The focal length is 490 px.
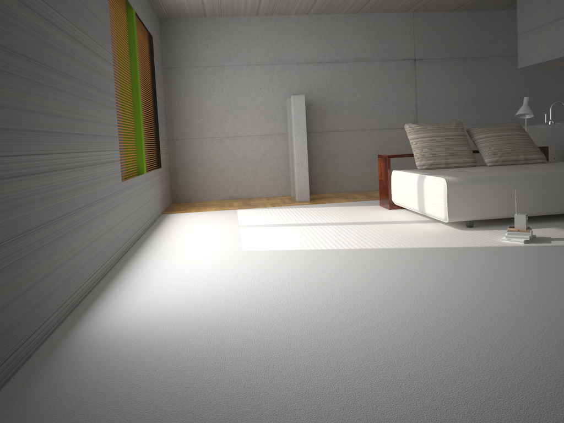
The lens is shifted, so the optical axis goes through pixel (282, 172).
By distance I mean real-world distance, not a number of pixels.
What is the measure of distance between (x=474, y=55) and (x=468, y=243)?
5.74 metres

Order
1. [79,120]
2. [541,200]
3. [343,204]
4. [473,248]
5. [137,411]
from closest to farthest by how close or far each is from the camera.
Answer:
[137,411], [79,120], [473,248], [541,200], [343,204]

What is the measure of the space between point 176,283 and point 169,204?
184 inches

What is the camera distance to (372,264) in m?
3.69

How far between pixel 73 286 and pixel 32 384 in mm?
995

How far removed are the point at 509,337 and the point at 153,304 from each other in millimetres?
2004

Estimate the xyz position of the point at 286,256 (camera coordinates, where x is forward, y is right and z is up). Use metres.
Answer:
(4.10, 0.04, -0.71)

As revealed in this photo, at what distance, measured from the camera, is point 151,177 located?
6.32 meters

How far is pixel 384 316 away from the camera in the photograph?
2.62 metres

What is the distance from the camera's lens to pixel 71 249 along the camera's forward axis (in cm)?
301

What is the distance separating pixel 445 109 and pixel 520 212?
4.33 meters

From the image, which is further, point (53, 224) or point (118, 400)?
point (53, 224)

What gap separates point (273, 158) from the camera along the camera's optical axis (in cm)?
857

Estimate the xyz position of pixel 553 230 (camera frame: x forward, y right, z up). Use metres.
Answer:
(4.58, 2.55, -0.55)

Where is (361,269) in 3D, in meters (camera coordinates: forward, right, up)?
(3.57, 0.58, -0.71)

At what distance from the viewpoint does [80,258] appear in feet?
10.4

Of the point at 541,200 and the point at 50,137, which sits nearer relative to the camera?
the point at 50,137

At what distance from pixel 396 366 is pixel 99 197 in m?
2.60

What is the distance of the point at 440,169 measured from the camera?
6.03m

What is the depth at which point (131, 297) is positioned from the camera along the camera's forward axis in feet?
10.4

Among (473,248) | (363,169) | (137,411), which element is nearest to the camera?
(137,411)

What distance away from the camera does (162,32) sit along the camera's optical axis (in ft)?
27.0

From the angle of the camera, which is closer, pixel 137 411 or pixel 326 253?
pixel 137 411
